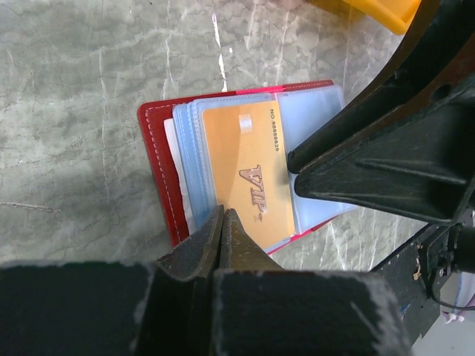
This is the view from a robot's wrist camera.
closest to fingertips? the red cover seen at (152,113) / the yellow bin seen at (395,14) The red cover
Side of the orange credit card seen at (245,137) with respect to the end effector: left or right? Right
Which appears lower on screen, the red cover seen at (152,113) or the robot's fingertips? The robot's fingertips
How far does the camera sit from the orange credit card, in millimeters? 160 millimetres
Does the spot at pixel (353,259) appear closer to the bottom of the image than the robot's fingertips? Yes
